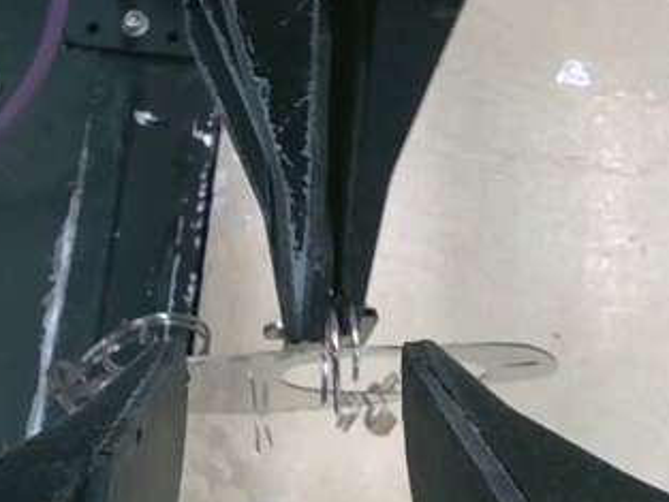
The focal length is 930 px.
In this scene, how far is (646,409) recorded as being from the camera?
45.2cm

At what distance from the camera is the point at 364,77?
16.1 cm

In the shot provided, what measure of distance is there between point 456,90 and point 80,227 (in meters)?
0.20

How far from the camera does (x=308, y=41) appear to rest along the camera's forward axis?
0.500ft

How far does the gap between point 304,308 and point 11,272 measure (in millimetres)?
284

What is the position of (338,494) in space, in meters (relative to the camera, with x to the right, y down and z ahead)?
(0.001, 0.108, 0.431)

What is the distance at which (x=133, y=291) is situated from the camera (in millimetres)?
438

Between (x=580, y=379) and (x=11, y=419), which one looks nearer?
(x=11, y=419)

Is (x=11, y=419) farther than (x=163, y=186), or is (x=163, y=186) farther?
(x=163, y=186)

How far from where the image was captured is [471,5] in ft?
1.61

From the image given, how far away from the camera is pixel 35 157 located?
44.4 centimetres

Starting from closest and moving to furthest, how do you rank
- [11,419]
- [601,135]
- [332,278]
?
[332,278] → [11,419] → [601,135]

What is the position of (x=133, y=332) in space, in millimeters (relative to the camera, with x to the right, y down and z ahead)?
(-93, 37, 433)

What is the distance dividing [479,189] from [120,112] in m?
0.18

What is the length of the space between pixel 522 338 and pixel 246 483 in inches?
5.75

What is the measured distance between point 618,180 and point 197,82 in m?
0.22

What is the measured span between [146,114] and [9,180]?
0.239 feet

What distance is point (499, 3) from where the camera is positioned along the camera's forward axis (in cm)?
49.1

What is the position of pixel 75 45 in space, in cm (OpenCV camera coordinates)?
(-13.0, -10.3, 45.5)

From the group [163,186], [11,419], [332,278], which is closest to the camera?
[332,278]

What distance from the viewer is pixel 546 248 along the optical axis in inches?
18.29

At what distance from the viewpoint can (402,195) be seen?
463 mm

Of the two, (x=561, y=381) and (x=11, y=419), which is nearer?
(x=11, y=419)
